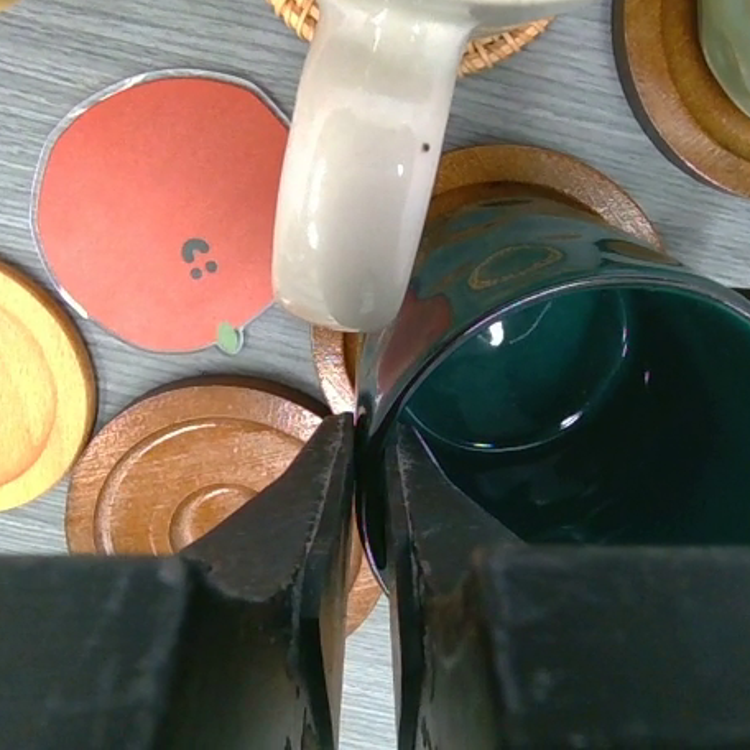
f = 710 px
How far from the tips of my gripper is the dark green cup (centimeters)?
7.5 centimeters

